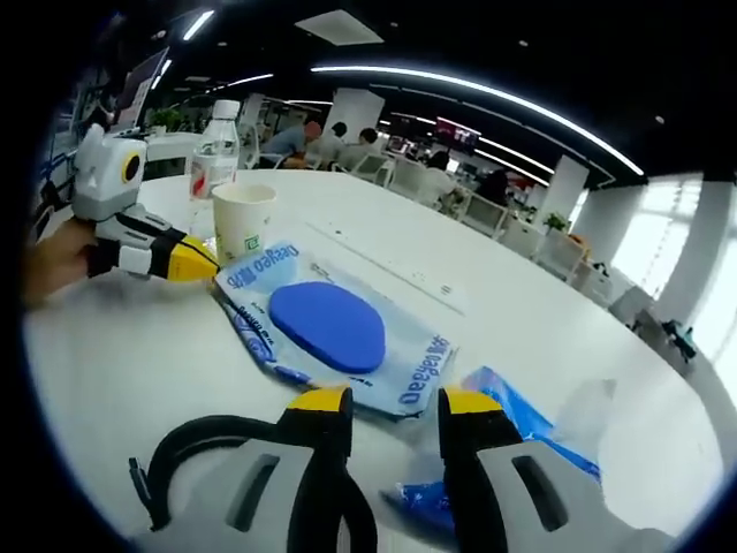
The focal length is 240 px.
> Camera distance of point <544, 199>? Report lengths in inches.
177.2 in.
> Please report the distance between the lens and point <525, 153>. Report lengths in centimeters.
429.1 cm.
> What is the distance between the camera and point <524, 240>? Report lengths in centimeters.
264.3 cm.
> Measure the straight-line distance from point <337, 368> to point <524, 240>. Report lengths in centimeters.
303.8 cm.
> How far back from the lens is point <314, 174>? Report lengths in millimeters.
805 mm.
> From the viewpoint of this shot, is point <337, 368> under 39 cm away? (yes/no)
Yes.
